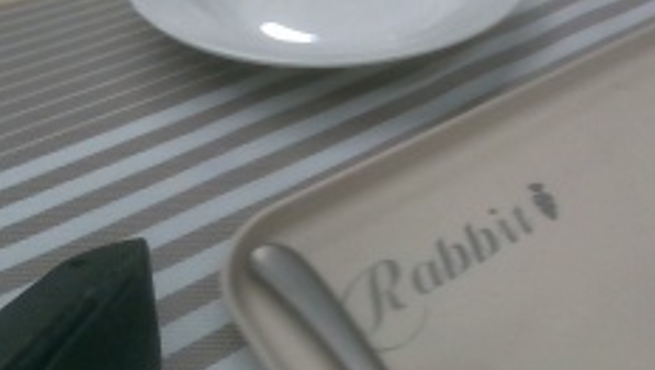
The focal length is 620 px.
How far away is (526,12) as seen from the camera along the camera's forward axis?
33.8 centimetres

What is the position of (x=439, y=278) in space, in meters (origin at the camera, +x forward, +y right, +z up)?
(0.212, 0.039, -0.033)

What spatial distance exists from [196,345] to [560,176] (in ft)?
0.508

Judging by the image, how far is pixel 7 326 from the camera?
0.229 ft

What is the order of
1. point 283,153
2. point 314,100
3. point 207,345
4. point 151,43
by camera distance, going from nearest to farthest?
point 207,345, point 283,153, point 314,100, point 151,43

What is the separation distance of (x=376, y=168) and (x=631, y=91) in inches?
5.27

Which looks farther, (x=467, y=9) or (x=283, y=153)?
(x=467, y=9)

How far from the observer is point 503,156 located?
0.832 feet

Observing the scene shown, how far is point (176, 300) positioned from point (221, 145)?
81 millimetres

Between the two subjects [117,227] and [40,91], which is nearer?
[117,227]

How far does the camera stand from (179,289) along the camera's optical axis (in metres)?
0.217

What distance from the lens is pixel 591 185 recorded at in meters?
0.240

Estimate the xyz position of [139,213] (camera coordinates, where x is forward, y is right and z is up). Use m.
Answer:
(0.245, -0.073, -0.011)

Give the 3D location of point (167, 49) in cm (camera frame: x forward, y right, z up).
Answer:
(32.8, -8.2, 7.0)

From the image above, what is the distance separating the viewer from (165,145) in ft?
0.894

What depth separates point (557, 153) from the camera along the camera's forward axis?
253mm

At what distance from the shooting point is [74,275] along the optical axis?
3.25 inches

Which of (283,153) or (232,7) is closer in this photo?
(283,153)

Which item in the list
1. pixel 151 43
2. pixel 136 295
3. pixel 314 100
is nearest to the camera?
pixel 136 295

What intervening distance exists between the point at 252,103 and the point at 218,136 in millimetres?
27

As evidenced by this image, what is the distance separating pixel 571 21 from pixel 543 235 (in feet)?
0.530

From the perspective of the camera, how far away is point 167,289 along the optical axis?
21.7 cm

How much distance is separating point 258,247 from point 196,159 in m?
0.063
